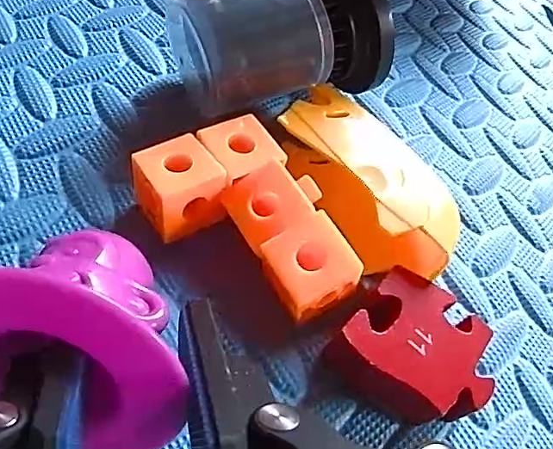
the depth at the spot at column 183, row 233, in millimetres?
146 millimetres
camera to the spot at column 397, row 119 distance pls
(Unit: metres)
0.205 metres
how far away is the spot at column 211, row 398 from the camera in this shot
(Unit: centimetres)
8.7 centimetres
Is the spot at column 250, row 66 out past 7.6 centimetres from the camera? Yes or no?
Yes
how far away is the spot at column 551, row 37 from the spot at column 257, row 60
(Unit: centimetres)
23.8 centimetres
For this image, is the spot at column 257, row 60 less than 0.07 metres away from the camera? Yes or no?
No
